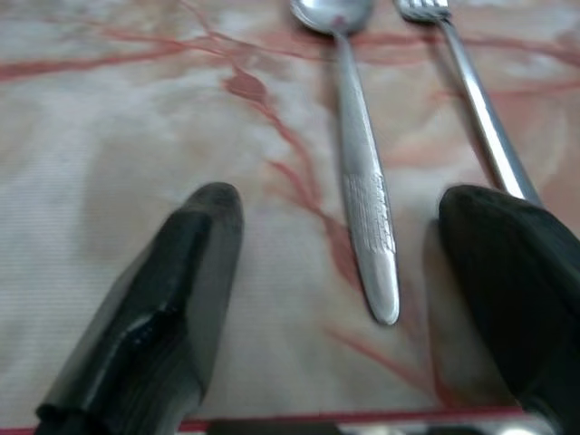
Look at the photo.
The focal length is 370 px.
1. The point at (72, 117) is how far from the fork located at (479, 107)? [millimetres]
146 mm
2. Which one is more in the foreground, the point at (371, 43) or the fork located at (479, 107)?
the fork located at (479, 107)
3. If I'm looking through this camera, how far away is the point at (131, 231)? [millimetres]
107 mm
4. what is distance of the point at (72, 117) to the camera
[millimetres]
135 mm
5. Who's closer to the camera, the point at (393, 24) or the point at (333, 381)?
the point at (333, 381)
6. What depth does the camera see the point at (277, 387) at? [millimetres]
82 mm
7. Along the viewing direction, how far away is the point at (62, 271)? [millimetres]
99 mm
